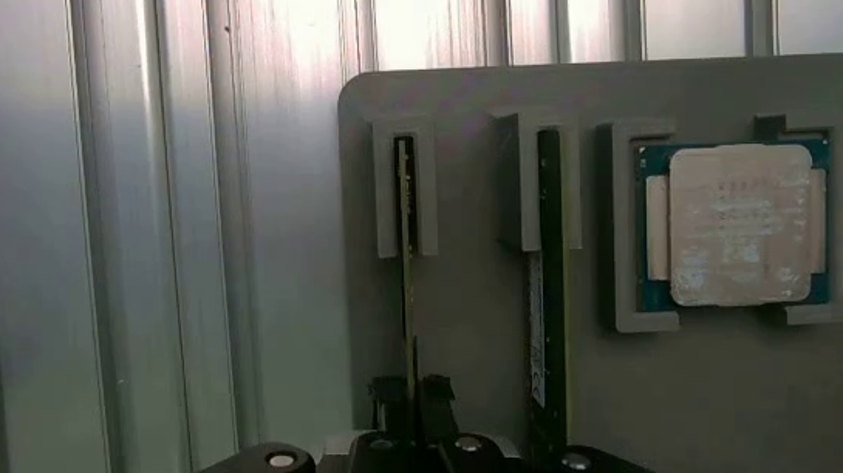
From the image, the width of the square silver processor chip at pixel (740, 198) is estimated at 4 cm.
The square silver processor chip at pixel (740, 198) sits 16 cm from the camera.
